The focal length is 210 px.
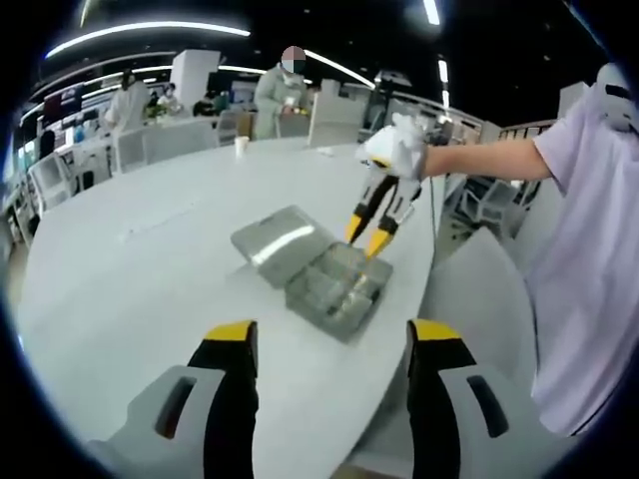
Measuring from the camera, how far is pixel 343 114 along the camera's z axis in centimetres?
144.1

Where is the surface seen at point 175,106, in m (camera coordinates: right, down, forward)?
(-2.682, -2.201, 2.502)

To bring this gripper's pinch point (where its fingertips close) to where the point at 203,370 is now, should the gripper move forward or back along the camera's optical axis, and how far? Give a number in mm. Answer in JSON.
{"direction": "back", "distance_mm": 68}

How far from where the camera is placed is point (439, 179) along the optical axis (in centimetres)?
133.8

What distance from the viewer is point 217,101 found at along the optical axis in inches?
116.39

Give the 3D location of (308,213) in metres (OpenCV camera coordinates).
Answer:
(-0.055, -0.051, 0.576)

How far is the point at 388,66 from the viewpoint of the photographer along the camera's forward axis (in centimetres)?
391.7

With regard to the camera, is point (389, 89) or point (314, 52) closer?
point (389, 89)

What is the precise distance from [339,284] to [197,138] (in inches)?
47.09

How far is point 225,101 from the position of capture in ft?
9.971

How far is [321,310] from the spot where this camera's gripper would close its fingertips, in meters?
0.169

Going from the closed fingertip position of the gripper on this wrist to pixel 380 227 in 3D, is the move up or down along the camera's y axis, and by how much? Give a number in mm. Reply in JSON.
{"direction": "up", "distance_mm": 57}

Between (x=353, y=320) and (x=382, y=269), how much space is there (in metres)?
0.113

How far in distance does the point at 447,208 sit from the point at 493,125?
4196 mm

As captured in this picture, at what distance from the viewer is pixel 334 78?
15.134ft

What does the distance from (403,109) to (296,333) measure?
616.6cm

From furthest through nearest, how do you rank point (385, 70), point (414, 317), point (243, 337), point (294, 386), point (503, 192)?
point (385, 70)
point (503, 192)
point (414, 317)
point (294, 386)
point (243, 337)

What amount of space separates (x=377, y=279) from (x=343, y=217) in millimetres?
292

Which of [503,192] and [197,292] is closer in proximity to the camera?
[197,292]

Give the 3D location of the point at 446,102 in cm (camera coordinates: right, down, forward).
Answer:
(321.0, -350.1, 429.4)

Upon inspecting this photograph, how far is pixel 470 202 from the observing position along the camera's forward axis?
205.4 centimetres

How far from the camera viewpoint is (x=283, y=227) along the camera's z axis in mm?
387

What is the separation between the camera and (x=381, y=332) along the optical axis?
0.300 metres

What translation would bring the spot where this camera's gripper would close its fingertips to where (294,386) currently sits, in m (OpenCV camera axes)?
(-0.040, 0.142, 0.085)

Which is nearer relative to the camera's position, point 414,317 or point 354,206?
point 414,317

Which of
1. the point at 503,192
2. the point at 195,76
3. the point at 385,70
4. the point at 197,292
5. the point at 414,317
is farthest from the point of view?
the point at 385,70

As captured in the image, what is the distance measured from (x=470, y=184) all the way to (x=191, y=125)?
2.775m
